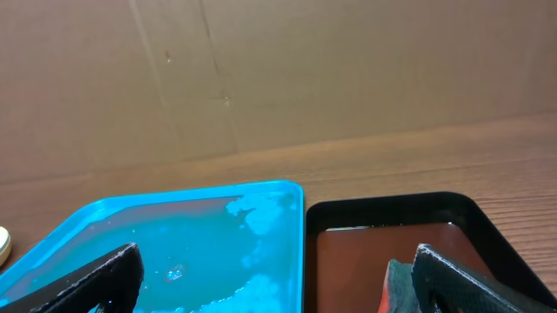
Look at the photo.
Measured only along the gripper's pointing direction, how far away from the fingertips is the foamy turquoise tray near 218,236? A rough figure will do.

about 24 centimeters

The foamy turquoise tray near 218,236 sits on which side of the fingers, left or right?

left

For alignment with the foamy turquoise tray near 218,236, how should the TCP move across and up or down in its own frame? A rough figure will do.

left 8 centimeters, then down 20 centimeters

